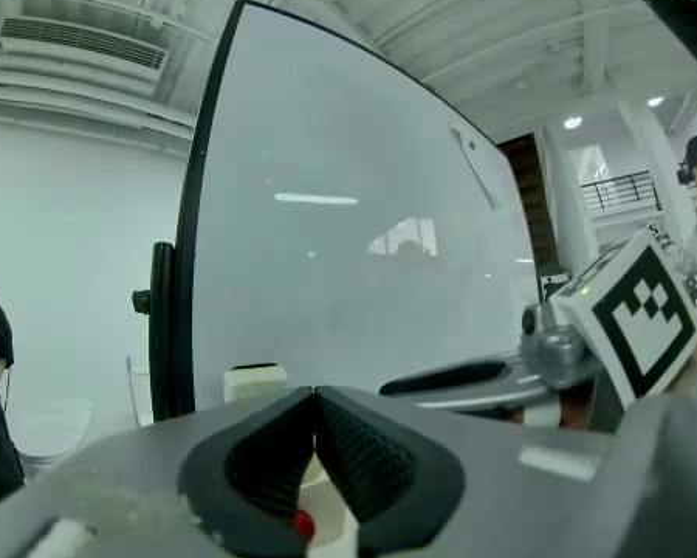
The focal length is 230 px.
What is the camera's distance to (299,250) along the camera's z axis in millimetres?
269

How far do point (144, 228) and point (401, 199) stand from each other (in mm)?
2010

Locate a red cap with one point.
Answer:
[302,524]

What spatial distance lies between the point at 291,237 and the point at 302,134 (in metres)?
0.16

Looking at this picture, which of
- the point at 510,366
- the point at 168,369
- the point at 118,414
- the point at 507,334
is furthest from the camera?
the point at 118,414

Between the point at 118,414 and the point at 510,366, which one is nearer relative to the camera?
the point at 510,366

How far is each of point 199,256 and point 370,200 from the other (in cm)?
25.6

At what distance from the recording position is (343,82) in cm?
36.0

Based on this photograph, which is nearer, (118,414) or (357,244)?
(357,244)

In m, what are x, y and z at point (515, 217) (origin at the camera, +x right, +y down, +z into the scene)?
(0.625, -0.215, 0.792)

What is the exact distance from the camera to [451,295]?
0.45 metres

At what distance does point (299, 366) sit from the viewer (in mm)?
253

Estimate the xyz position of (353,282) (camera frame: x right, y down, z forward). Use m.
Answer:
(0.007, 0.005, 0.311)

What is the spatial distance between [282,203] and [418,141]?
374 mm

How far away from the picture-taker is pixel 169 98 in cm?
125.7

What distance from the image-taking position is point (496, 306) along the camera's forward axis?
1.877 feet

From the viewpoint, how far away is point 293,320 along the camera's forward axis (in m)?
0.26

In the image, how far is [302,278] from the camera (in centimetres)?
26.8
